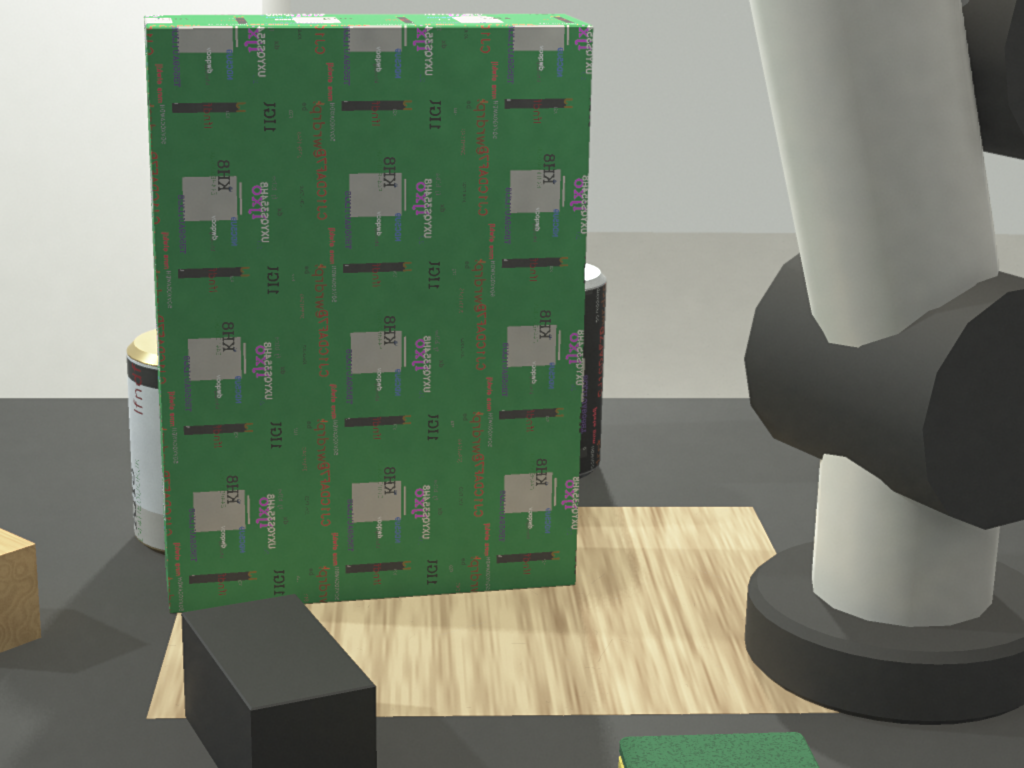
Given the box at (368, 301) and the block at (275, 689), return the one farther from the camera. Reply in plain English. The box, I'd say.
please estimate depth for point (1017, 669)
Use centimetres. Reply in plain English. About 78.7 cm from the camera.
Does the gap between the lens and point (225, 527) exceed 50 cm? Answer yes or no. Yes
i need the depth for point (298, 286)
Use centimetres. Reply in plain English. Around 84.6 cm.
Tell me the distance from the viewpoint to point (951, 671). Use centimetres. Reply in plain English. About 77.4 cm.
